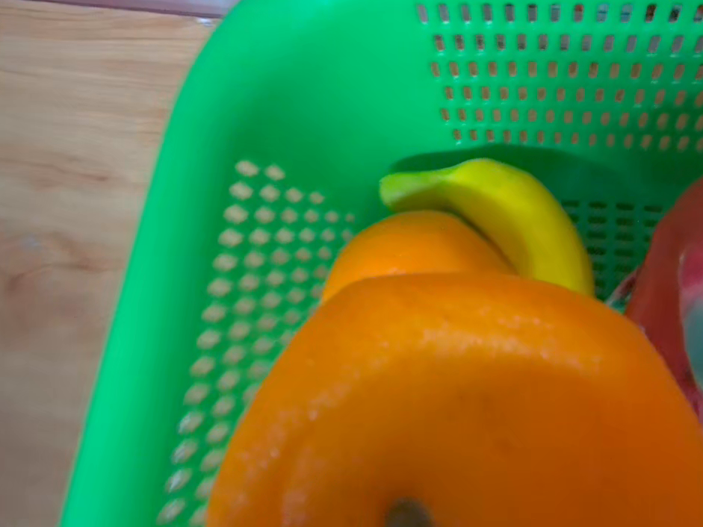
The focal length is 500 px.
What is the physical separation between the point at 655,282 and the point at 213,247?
13.0cm

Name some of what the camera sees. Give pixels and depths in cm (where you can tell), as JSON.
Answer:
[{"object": "orange", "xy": [466, 484]}, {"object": "yellow banana", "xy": [509, 213], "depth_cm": 18.2}]

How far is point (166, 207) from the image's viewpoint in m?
0.159

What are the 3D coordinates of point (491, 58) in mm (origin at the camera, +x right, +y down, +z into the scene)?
(49, -68, 168)

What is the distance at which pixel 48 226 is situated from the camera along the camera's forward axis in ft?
1.029

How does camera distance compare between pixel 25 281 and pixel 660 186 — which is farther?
pixel 25 281

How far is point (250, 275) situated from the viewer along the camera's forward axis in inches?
6.97

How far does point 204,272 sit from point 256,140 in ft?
0.142

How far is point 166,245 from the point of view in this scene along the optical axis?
0.157 metres

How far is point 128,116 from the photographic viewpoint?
31.2cm

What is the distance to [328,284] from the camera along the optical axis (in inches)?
7.47

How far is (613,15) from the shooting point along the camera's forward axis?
0.456ft

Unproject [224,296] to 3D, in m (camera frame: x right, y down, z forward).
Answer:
(-0.036, 0.009, 0.168)

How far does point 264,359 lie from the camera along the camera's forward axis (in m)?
0.182

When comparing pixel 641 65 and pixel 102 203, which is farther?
pixel 102 203

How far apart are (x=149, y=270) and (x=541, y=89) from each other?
0.139 meters

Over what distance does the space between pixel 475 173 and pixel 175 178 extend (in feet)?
0.341
